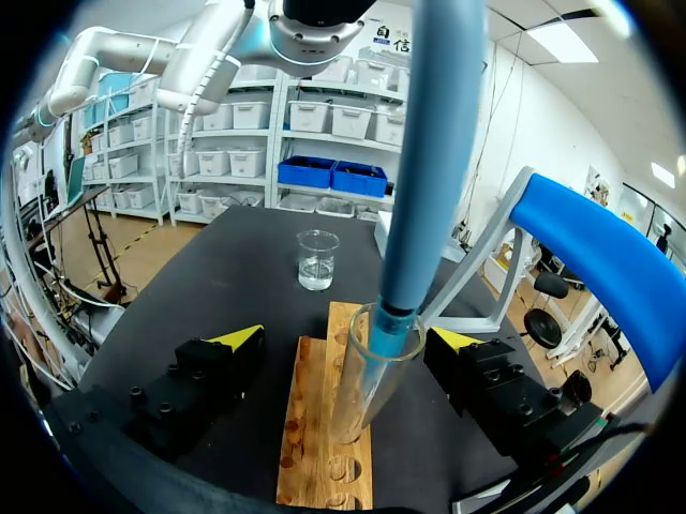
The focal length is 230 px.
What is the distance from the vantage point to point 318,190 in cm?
170.3

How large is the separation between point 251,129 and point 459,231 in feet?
7.81

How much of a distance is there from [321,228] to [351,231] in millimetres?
77

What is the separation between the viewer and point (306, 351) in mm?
207

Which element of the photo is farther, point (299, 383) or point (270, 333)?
point (270, 333)

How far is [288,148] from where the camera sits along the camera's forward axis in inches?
77.65

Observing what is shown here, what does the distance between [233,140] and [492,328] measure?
2.48 m

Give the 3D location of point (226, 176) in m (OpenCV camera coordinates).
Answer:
(-1.064, -0.656, 1.710)

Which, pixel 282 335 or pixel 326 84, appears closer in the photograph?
pixel 282 335

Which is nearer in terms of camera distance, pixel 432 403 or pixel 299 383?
pixel 299 383

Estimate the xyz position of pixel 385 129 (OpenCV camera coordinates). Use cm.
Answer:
(27.1, -88.0, 145.3)

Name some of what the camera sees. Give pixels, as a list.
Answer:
- test tube (364,387)
- beaker (318,260)

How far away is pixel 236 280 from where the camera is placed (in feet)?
1.17

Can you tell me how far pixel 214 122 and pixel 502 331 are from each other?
7.290 ft

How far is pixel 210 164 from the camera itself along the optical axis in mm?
1627

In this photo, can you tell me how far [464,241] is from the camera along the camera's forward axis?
8.215ft

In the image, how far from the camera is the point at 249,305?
31.4 cm

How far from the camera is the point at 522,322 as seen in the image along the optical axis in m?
1.44
